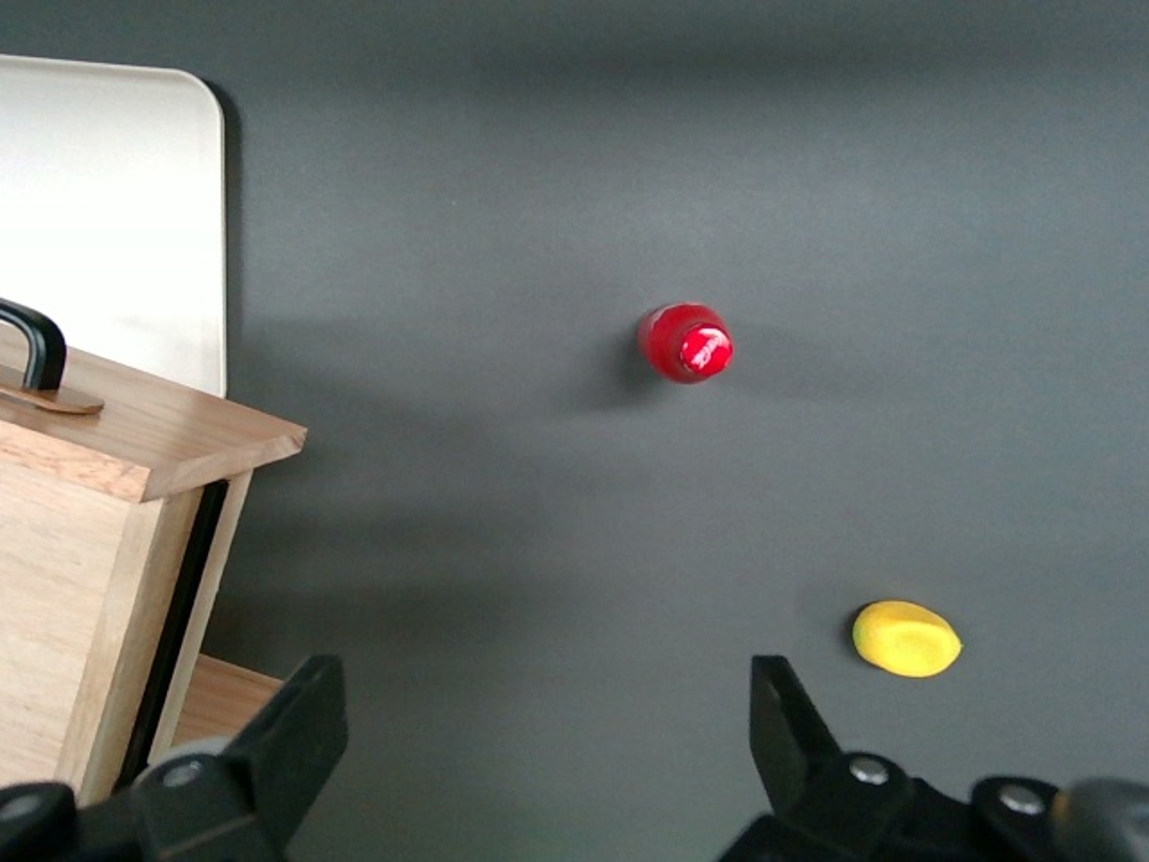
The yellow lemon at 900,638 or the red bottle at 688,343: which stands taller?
red bottle
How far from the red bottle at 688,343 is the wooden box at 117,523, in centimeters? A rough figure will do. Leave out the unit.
29
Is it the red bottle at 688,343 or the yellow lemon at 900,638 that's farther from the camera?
yellow lemon
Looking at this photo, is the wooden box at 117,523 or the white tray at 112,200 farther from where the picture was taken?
white tray
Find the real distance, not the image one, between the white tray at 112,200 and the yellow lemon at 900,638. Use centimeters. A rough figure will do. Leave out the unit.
71
